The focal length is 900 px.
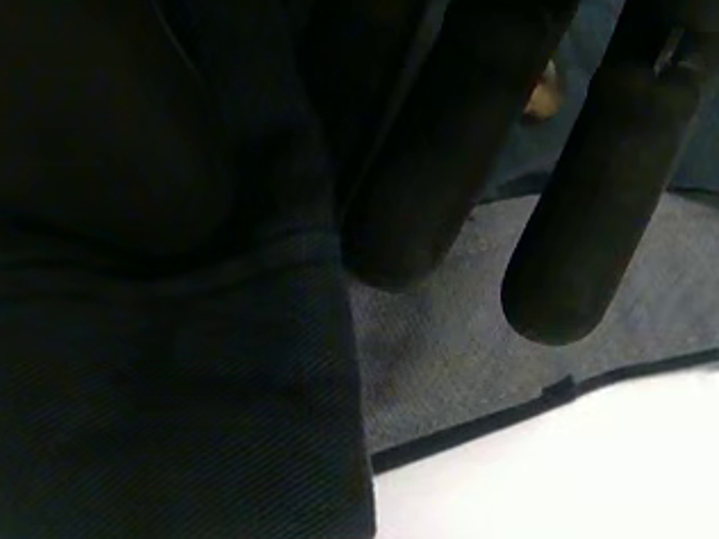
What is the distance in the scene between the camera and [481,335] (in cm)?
17.9

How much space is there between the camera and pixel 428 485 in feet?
0.54

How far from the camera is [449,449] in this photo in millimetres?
169

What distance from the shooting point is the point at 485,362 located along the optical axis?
0.584 feet

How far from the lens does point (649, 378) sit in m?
0.21

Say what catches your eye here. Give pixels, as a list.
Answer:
- shorts (130, 394)

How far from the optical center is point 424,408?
167 mm

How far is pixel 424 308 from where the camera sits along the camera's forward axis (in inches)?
6.81
